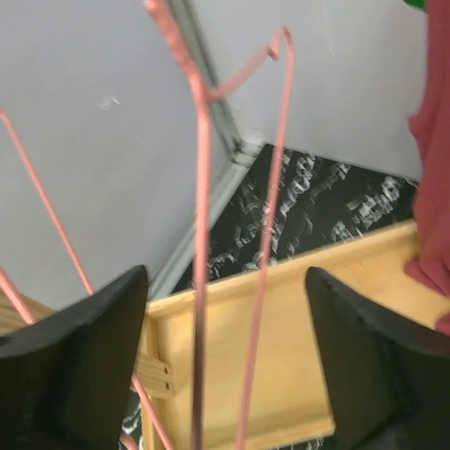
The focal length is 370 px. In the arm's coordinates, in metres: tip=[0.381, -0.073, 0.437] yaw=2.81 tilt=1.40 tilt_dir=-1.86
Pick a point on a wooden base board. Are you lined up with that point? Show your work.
Wooden base board: pixel (289, 407)
Spot straight below the gripper: (300, 392)
Offset right in the picture ~ -0.017 m
Offset up in the picture ~ -0.019 m
Picture right, in the arm's axes = (cos(yaw), sin(yaw)) = (cos(2.81), sin(2.81)) = (-0.946, 0.326)
Picture up, in the arm's axes = (-sin(yaw), cos(yaw)) = (-0.326, -0.946)
Move = offset right * picture right + offset up * picture up = -0.017 * (-0.946, 0.326) + (-0.019) * (-0.326, -0.946) = (0.022, 0.012) m
Goal = tip + move = (0.381, -0.073) + (0.022, 0.012) = (0.403, -0.061) m
Distance to move = sqrt(0.022**2 + 0.012**2) = 0.025 m
Lined up (within 0.02 m)? 0.025 >= 0.02, so no
